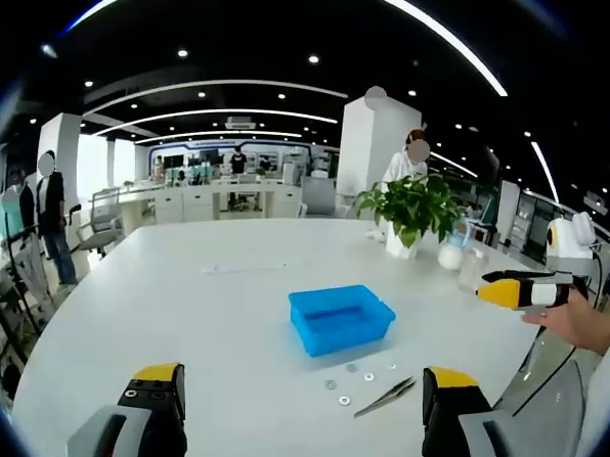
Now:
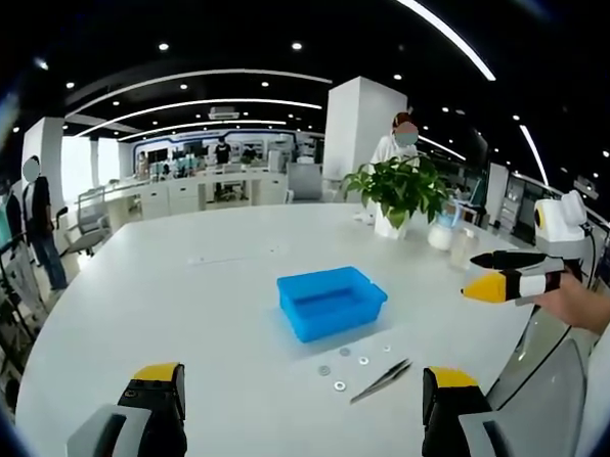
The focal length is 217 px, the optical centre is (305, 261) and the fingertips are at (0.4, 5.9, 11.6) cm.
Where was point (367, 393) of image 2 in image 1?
[371, 409]
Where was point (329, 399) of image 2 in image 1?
[333, 412]
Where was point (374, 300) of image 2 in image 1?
[382, 318]
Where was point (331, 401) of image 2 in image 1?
[335, 415]
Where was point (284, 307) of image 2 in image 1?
[294, 321]
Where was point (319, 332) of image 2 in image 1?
[328, 347]
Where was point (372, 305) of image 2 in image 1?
[380, 323]
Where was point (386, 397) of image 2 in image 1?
[389, 413]
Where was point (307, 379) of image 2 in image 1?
[313, 393]
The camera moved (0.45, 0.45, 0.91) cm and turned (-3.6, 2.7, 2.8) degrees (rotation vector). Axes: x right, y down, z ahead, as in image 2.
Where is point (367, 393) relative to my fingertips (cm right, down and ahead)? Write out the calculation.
Same point in image 1: (371, 409)
Lens distortion: too large to triangulate
Depth ~ 24.4 cm
Right of the camera ~ 8.4 cm
Down from the camera ~ 17.8 cm
Offset = (right, down, depth) - fingertips = (8.4, 17.8, 24.4) - (0.4, 5.9, 11.6) = (8.0, 11.9, 12.8) cm
Would closing now pinch that exact spot? no
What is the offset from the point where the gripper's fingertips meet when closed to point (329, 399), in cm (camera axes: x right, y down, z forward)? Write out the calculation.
Same point in image 1: (333, 412)
Lens distortion: too large to triangulate
Depth ~ 23.8 cm
Right of the camera ~ 3.1 cm
Down from the camera ~ 17.7 cm
Offset = (right, down, depth) - fingertips = (3.1, 17.7, 23.8) - (0.4, 5.9, 11.6) = (2.7, 11.8, 12.2) cm
Would closing now pinch that exact spot? no
